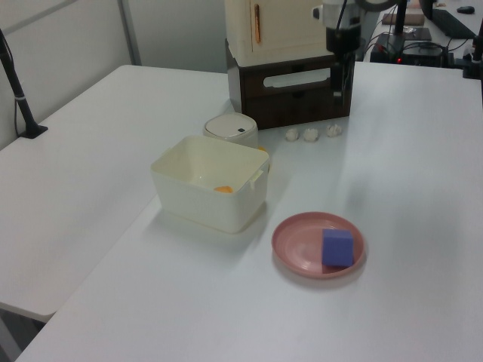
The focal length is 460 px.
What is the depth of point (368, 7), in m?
0.844
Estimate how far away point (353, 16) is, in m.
0.947
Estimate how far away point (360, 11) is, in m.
0.950
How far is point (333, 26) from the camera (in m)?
0.963
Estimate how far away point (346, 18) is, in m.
0.946
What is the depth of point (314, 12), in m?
1.029
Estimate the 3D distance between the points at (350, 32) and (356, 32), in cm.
1.6
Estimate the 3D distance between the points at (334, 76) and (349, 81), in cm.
12.9
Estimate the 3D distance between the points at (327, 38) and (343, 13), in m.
0.071
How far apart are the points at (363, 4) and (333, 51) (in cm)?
16.5
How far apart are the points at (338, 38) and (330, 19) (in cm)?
4.5
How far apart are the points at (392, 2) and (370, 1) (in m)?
0.039
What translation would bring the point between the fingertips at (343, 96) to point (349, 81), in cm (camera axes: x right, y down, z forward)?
1.9, -3.8, 2.0
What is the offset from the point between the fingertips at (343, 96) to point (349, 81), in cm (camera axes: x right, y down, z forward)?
1.7, -4.0, 1.9
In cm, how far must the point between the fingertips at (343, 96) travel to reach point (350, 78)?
5.2
